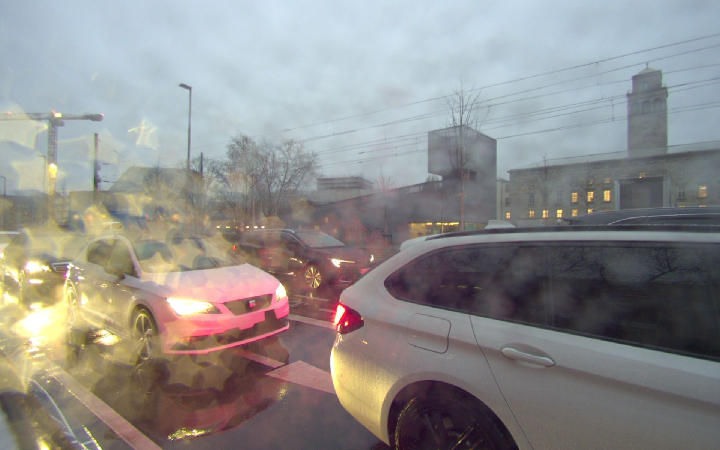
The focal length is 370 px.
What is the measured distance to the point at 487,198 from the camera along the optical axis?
47.1 meters

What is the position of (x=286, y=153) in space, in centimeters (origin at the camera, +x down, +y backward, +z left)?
(-1446, -7913, 1434)

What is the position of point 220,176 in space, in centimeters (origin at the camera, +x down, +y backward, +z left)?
(-803, -6483, 2325)

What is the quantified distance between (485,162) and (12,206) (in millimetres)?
61329

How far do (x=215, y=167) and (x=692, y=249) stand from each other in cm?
7708

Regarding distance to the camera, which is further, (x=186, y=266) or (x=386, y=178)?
(x=386, y=178)

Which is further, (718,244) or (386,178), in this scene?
(386,178)

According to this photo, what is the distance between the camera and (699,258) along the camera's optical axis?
5.07 feet

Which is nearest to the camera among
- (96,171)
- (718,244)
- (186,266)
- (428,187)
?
(718,244)

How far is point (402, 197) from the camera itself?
157 ft

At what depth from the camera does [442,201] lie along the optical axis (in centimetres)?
4400

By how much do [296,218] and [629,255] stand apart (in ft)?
203

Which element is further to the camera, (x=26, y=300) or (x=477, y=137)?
(x=477, y=137)

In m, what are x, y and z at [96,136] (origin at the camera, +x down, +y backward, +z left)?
(-7.64, -33.77, 23.28)

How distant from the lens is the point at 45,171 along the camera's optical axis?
38078 millimetres

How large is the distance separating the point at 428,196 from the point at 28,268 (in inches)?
1587

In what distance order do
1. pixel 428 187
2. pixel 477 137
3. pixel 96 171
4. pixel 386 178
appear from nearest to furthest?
pixel 477 137 < pixel 386 178 < pixel 96 171 < pixel 428 187

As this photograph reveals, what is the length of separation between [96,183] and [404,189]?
3273cm

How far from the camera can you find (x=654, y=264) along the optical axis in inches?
63.5

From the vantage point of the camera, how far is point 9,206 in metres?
48.8

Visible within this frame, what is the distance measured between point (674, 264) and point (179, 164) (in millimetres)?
80253

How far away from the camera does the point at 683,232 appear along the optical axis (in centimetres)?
153

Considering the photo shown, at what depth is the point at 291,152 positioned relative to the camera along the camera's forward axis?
79.3m
